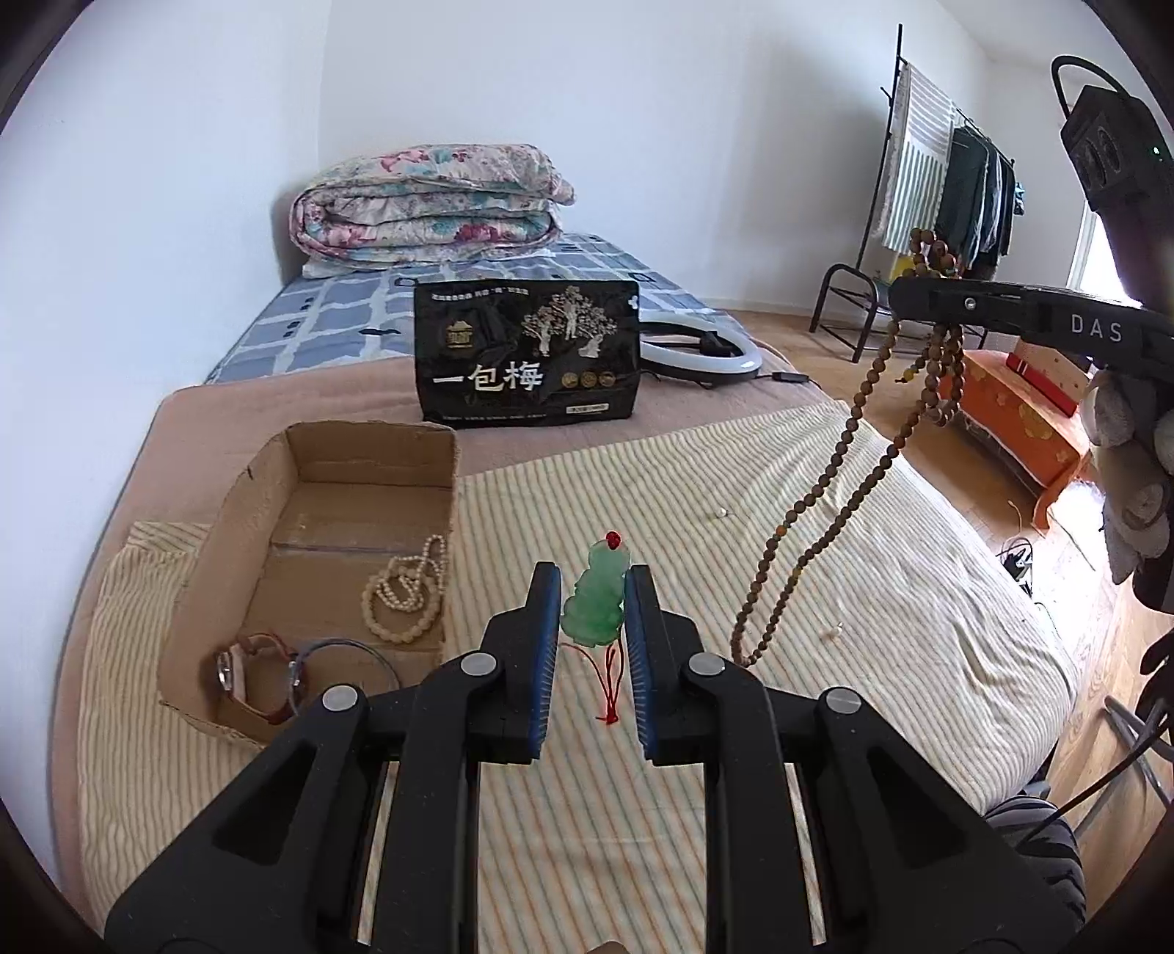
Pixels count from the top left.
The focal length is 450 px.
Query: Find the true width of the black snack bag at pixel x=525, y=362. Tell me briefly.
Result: The black snack bag at pixel x=525, y=362: about 15.1cm.
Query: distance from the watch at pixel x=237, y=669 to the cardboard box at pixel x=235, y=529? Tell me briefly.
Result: I'd say 10.8cm.
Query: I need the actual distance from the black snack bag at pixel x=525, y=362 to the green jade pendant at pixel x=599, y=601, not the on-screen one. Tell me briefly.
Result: About 37.2cm apart.
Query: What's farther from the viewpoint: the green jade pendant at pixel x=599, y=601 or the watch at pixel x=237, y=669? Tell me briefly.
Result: It would be the watch.
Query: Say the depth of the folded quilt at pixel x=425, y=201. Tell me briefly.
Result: Estimated at 94.6cm.
